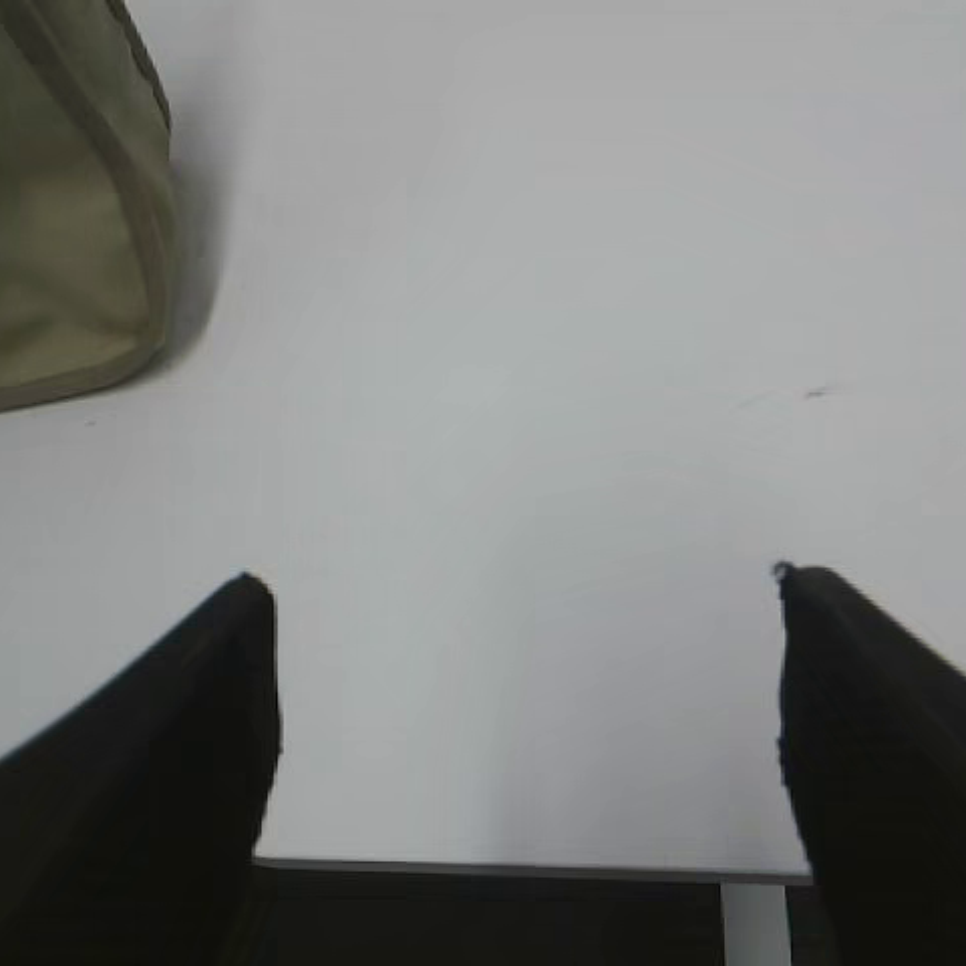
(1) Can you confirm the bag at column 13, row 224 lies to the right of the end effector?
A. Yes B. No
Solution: B. No
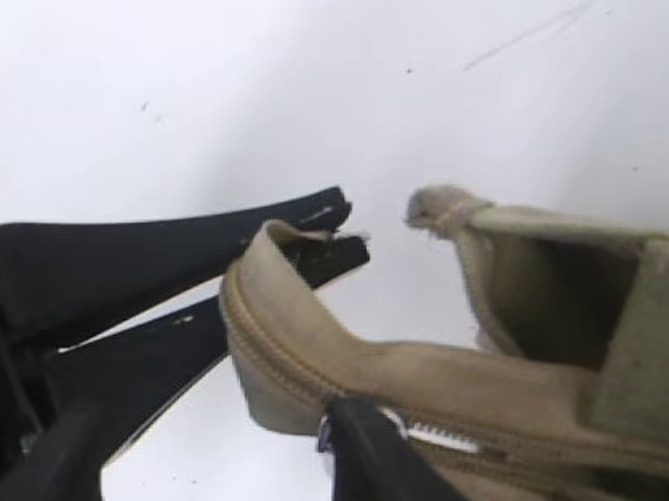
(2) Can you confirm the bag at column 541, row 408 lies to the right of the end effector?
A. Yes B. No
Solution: A. Yes
